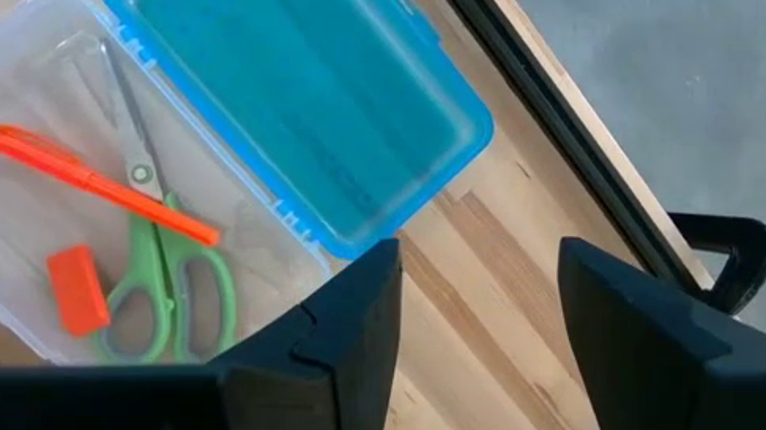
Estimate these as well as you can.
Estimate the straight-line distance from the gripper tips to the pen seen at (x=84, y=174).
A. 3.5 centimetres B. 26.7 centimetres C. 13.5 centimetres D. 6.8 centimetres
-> B.
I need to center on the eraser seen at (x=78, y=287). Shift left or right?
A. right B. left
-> B.
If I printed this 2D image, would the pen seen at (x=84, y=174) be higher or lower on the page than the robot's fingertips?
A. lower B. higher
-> B.
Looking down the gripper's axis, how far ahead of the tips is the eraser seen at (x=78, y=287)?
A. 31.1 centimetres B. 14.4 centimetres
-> B.
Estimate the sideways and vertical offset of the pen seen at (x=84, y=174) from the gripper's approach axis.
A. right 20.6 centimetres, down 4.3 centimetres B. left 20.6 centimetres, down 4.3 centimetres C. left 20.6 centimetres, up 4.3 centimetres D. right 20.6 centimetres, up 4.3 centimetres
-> B.
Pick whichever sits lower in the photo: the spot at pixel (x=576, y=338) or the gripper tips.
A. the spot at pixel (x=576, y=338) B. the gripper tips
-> A.
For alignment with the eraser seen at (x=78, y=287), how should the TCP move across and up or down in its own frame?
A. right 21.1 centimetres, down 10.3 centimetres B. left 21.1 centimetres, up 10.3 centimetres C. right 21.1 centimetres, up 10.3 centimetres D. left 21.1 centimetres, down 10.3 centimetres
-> D.
